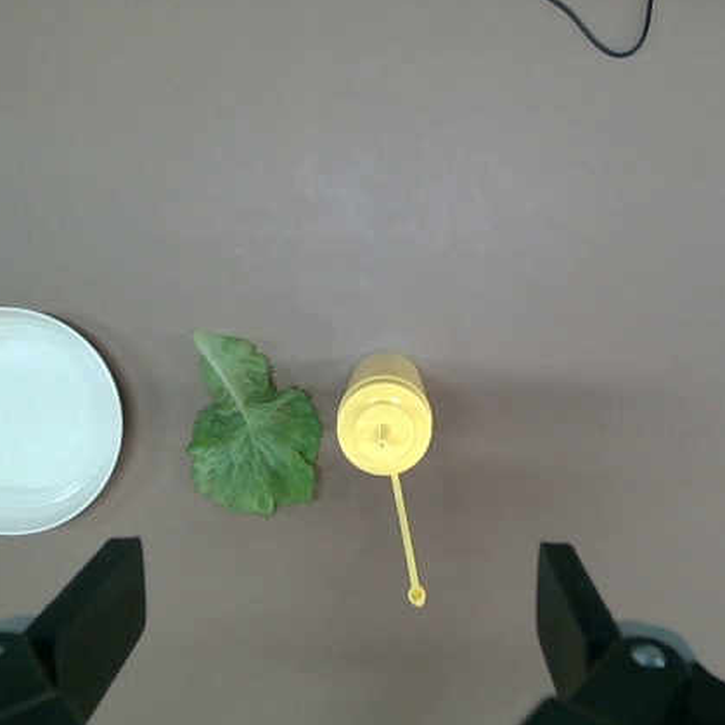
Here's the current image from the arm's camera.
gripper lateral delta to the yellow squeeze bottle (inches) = right: 0.3
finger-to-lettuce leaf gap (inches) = 16.9
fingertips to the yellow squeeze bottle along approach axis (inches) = 9.9
